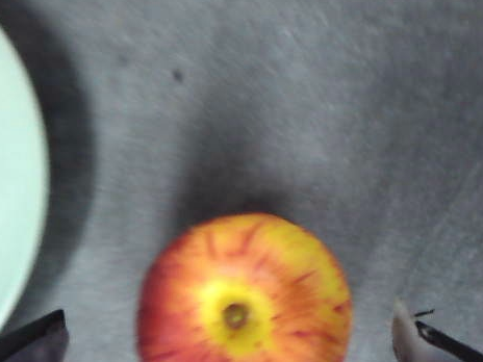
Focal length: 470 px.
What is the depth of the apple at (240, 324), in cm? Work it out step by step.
True size ≈ 6.5 cm
Edge pixels: (137, 324), (350, 324)
Size in pixels = 350 - 137 = 213 px
Distance = focal length × true size / size in pixels = 470 × 6.5 / 213 = 14.3 cm
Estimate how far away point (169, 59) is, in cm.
20.3
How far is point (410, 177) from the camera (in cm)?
20.0
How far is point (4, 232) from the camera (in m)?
0.188
